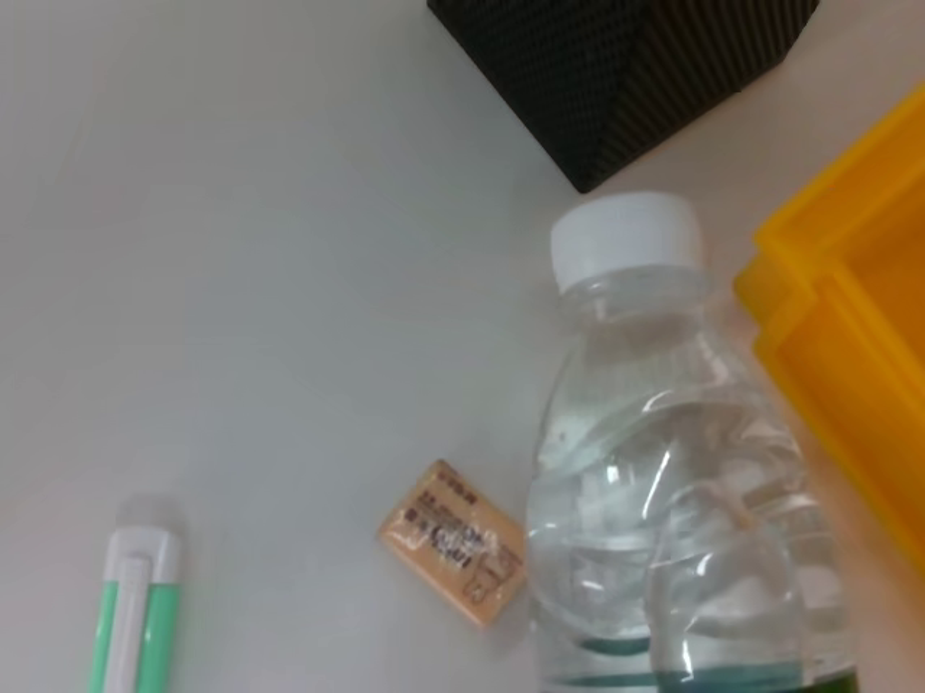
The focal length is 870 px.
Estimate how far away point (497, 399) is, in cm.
21.1
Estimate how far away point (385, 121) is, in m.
0.231
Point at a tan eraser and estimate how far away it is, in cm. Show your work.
Pixel: (444, 530)
Edge pixels: (406, 496), (517, 592)
Size in pixels = √((517 − 406)² + (592 − 496)²) = 147 px
Real size ≈ 3.2 cm
Distance from the camera = focal length × real size ÷ size in pixels = 870 × 3.2 ÷ 147 = 18.9 cm
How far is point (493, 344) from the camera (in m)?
0.215
